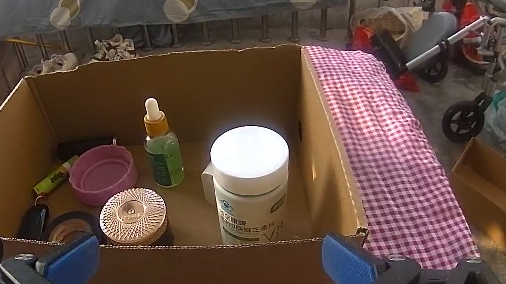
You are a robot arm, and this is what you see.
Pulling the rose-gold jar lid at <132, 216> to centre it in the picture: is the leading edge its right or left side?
Right.
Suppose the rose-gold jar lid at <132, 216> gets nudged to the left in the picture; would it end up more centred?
No.
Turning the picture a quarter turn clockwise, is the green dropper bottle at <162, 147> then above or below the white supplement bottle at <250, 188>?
Above.
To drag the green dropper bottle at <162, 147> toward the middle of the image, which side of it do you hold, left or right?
Right.
